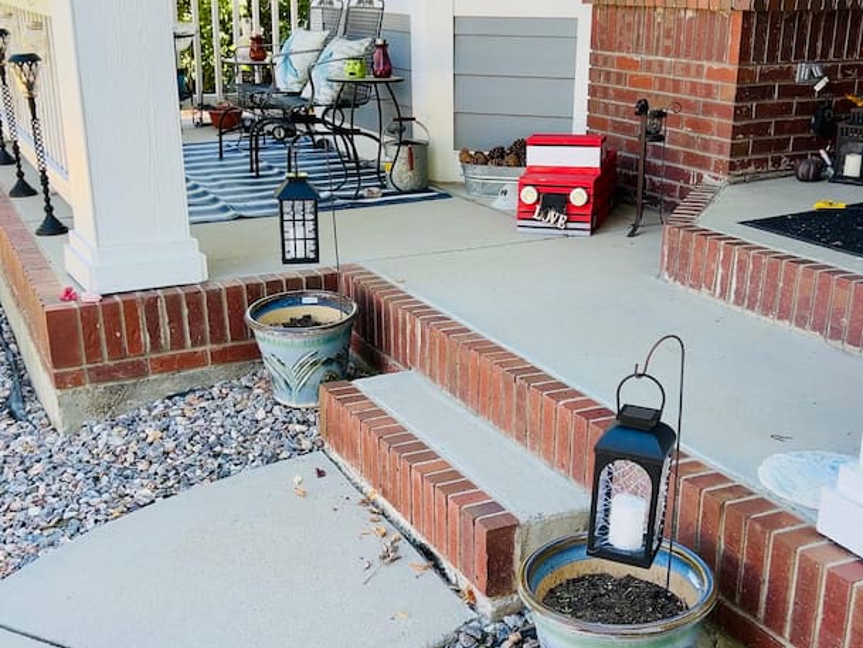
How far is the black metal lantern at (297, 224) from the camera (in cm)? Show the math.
Opposite edges: (297, 172), (299, 264)
Physical size ≈ 30.5 cm
Size in pixels = √((299 − 297)² + (264 − 172)²) = 92 px
Focal length ≈ 1090 px
Depth = focal length × physical size ÷ size in pixels = 1090 × 30.5 ÷ 92 = 361.4 cm
